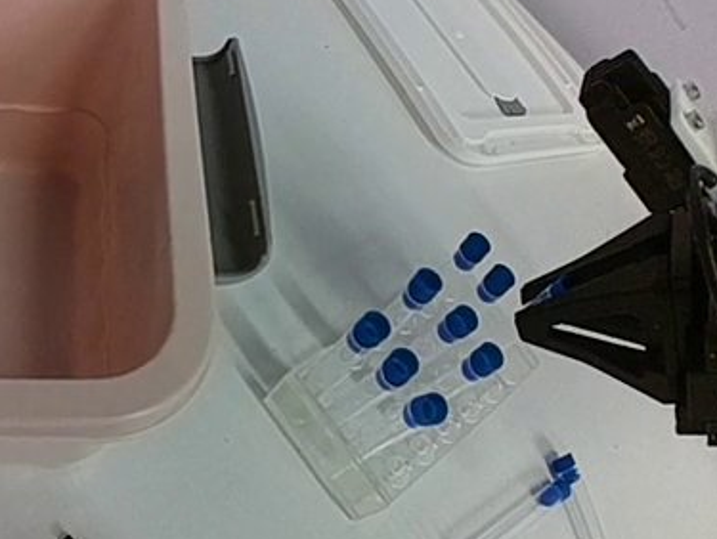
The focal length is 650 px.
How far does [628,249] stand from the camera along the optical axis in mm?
260

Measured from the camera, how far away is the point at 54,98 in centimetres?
29.1

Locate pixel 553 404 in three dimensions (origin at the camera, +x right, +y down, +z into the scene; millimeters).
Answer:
(123, 82, 390)

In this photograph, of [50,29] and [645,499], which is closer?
[50,29]

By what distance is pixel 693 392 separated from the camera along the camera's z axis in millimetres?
232

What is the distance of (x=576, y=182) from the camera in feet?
1.72

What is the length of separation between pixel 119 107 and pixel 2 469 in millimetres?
169

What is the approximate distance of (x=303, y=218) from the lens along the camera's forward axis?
1.254ft

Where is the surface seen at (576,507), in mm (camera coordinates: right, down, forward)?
(134, 138, 358)

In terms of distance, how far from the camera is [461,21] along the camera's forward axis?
0.58m

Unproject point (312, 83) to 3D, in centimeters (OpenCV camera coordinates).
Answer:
(-3.0, -13.3, 45.1)

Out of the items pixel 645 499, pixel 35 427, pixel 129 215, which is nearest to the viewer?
pixel 35 427

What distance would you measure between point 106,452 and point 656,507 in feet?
1.12

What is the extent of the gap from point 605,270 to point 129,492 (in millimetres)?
229

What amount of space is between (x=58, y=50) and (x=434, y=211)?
0.846ft

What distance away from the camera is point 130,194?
0.756 feet

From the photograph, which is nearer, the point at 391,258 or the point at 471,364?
the point at 471,364

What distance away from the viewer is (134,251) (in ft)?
0.68

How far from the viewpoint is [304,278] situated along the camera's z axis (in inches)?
14.22

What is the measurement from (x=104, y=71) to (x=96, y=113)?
1.14 inches

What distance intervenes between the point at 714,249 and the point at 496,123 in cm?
30.5

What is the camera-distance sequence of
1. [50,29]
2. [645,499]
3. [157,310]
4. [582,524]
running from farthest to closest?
[645,499], [582,524], [50,29], [157,310]

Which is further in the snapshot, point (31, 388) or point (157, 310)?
point (157, 310)
